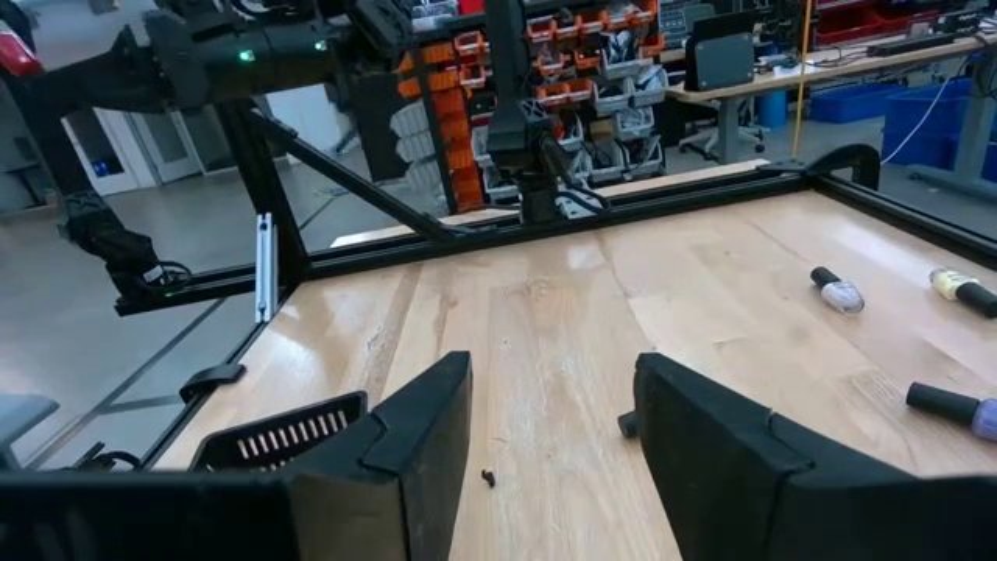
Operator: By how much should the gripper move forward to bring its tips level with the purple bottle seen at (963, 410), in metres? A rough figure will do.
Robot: 0.15
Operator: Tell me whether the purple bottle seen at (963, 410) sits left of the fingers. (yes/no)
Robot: No.
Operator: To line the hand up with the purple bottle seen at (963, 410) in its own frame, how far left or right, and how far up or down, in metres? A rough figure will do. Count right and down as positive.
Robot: [0.26, 0.12]
